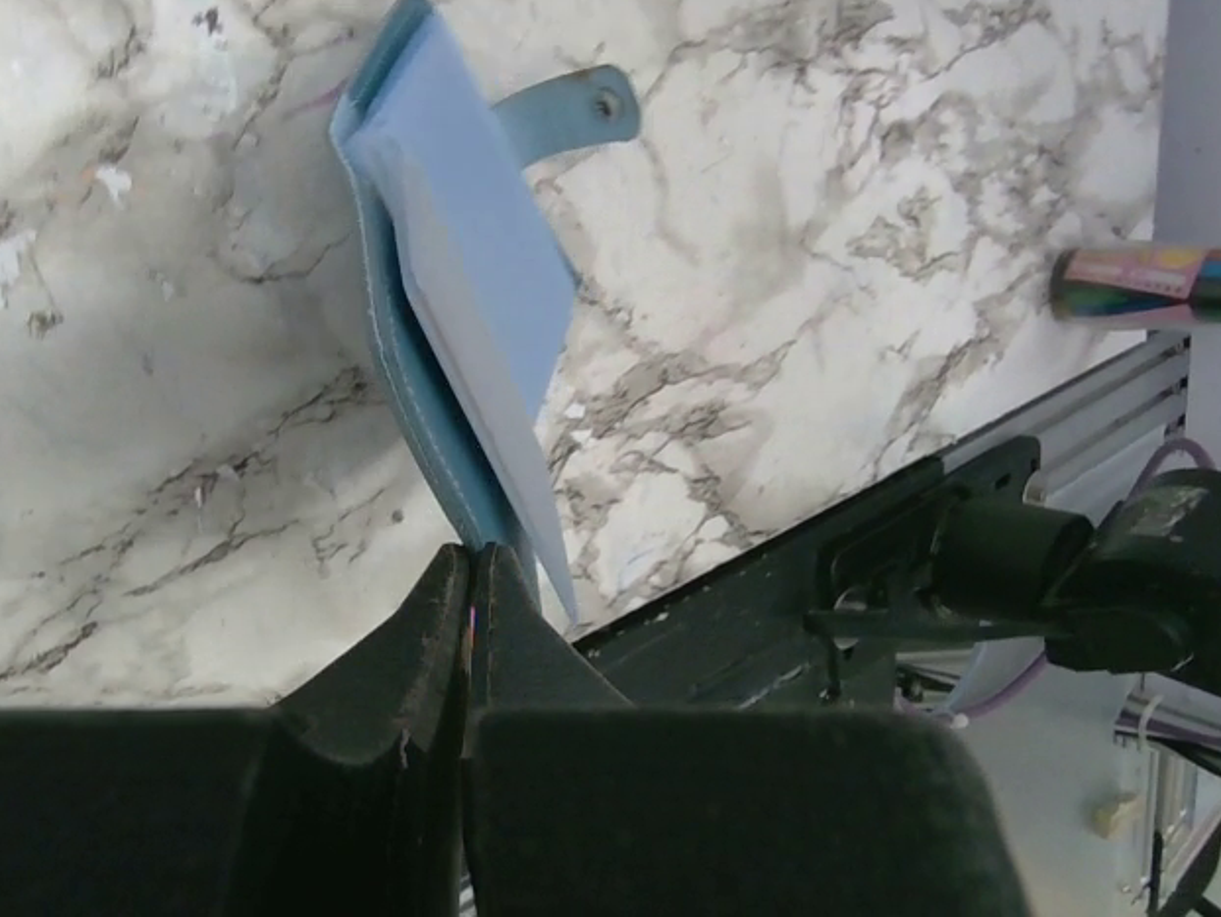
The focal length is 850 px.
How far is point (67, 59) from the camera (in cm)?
19.1
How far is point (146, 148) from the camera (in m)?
0.204
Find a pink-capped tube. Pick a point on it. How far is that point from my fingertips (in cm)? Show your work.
Where the fingertips would meet: at (477, 563), depth ≈ 14.9 cm
Pink-capped tube: at (1190, 287), depth ≈ 42.8 cm
Ahead = object depth - fingertip depth = 42.8 - 14.9 = 27.9 cm
Right of the fingertips ≈ 35.0 cm
Down from the fingertips ≈ -10.5 cm
Distance = √(ahead² + right² + down²) = √(27.9² + 35.0² + (-10.5)²) = 46.0 cm
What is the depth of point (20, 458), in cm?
19.9
